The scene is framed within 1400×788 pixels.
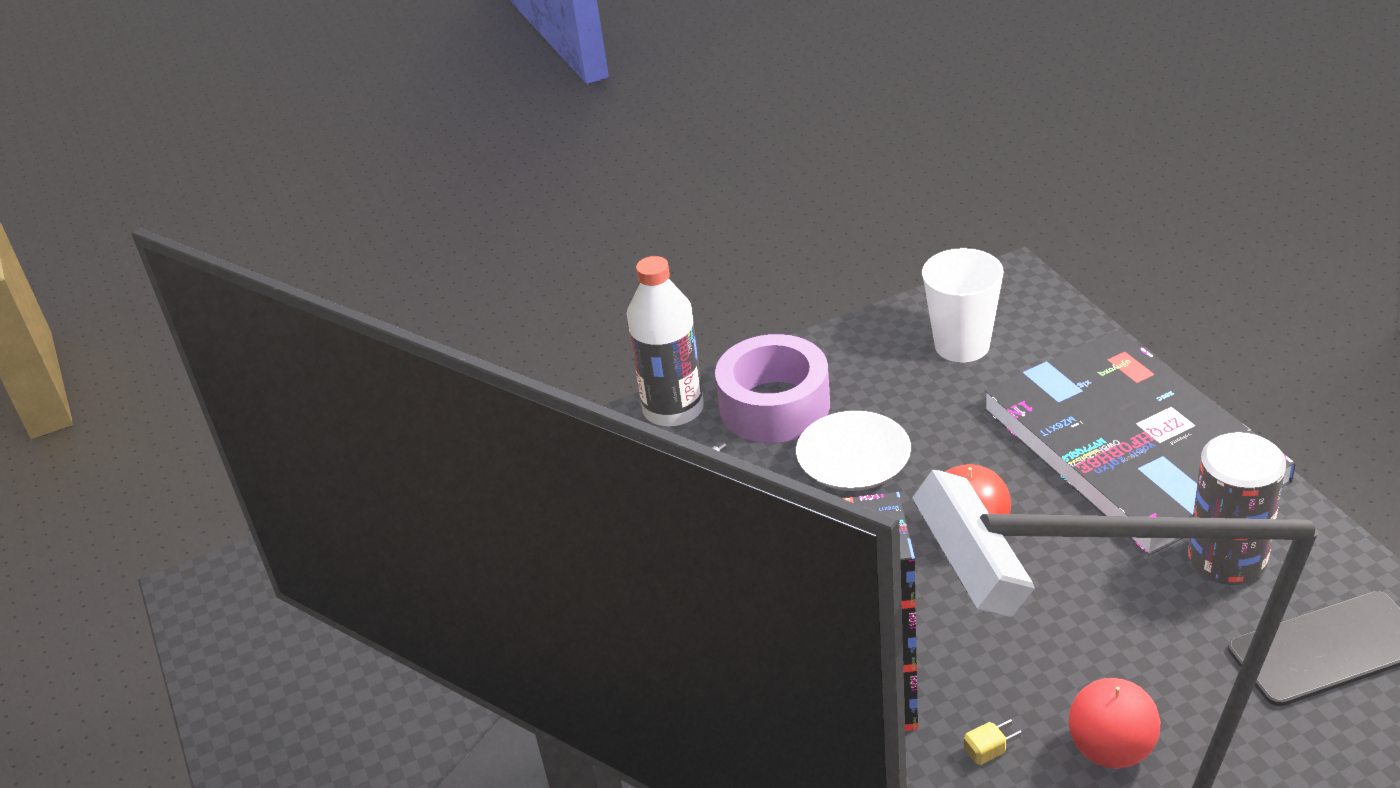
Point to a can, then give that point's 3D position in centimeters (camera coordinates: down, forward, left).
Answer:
(1239, 492), at (7.9, 126.3, -43.5)

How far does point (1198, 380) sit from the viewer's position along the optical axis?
2693 mm

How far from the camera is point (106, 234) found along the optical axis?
3.426 meters

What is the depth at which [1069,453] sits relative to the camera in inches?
56.86

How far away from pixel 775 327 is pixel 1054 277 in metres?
1.258

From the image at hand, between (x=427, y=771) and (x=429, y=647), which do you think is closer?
(x=429, y=647)

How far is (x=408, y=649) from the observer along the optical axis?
120.6cm

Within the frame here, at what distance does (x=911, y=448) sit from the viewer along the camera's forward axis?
1507mm

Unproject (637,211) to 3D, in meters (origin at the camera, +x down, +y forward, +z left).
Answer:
(-0.383, 3.281, 0.131)

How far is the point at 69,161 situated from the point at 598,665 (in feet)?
10.165

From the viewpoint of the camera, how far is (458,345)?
2985 millimetres

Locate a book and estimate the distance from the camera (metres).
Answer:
[1116, 428], 1.464 metres

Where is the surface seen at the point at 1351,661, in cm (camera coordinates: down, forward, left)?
(21.4, 125.1, -52.1)

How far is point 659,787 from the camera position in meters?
1.095

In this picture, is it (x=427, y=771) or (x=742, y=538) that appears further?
(x=427, y=771)

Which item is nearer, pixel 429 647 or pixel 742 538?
pixel 742 538

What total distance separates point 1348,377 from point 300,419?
209.5 cm

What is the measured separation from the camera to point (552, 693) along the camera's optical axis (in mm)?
1106

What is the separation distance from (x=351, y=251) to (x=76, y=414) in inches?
25.53
